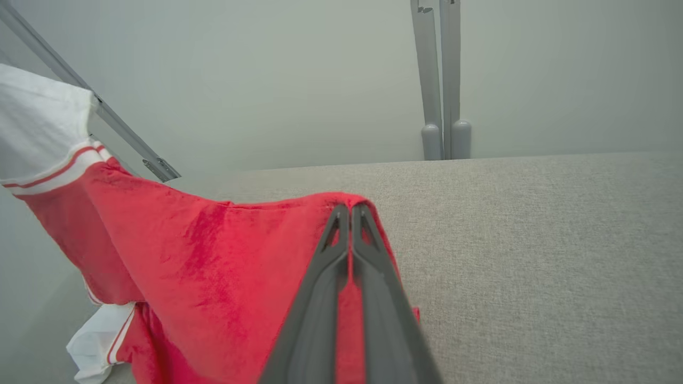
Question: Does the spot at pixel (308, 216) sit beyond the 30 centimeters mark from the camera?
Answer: Nope.

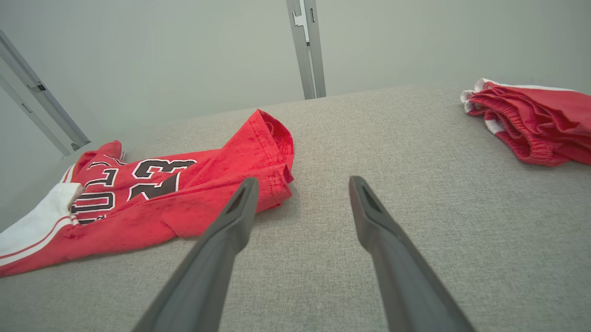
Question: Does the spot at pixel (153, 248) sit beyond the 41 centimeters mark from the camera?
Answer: Nope.

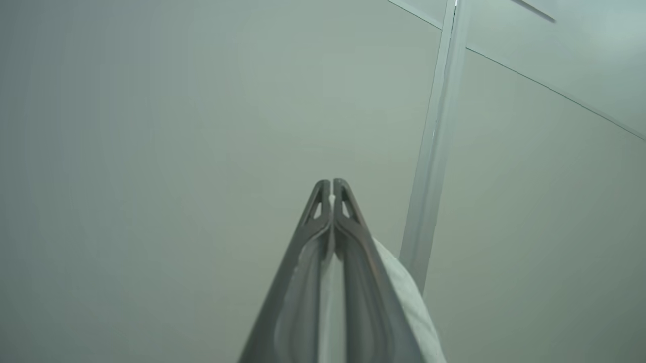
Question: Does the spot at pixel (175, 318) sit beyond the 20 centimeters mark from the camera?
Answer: Yep.

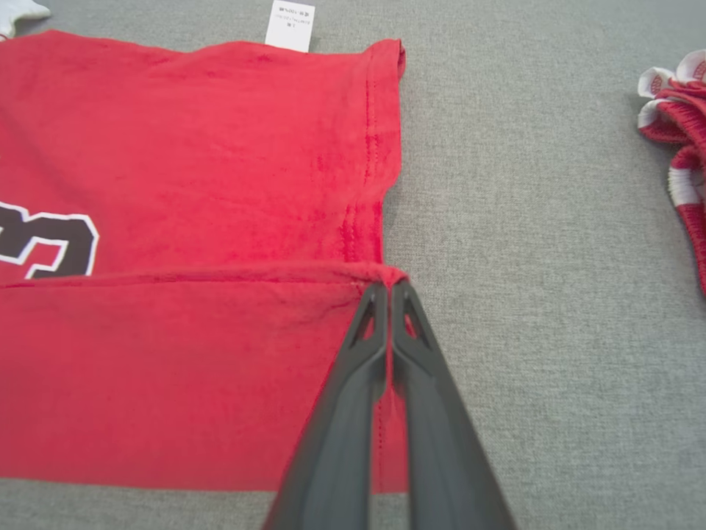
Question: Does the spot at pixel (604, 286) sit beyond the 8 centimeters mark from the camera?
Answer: Yep.

